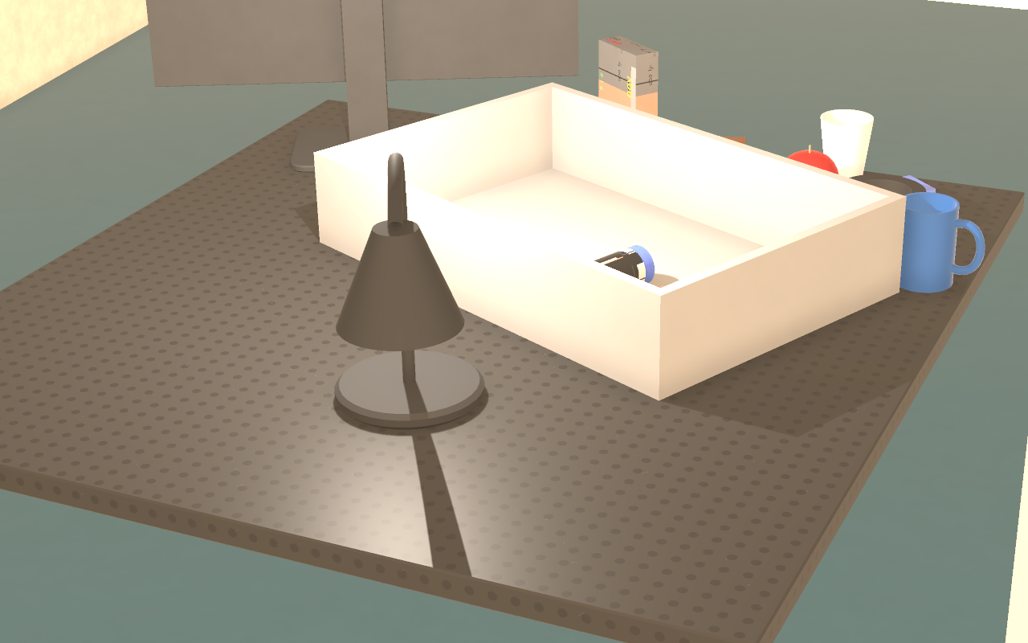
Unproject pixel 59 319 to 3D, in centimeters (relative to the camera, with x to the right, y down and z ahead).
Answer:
(-52.6, -0.2, 217.1)

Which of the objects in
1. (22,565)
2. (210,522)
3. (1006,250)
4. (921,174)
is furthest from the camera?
(921,174)

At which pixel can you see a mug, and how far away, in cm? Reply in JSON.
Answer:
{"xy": [934, 243], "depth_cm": 216.4}

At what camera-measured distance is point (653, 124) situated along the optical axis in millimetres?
2407

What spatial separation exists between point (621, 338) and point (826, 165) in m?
0.562

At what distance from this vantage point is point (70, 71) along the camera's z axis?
615.4cm

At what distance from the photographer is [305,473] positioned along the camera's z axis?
6.008ft

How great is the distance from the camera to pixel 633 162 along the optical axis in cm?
245.7

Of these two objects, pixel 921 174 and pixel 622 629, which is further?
pixel 921 174

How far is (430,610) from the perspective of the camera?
10.681ft

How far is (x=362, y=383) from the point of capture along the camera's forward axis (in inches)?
77.39

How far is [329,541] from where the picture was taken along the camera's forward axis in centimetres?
171.7

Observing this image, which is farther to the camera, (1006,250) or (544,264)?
(1006,250)

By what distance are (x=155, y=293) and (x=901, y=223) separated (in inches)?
34.64

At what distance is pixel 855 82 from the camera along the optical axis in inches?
231.91

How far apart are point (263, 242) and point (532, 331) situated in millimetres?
455

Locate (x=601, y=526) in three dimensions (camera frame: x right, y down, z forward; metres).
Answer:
(0.081, 0.189, 1.732)

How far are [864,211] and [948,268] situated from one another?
0.155 metres
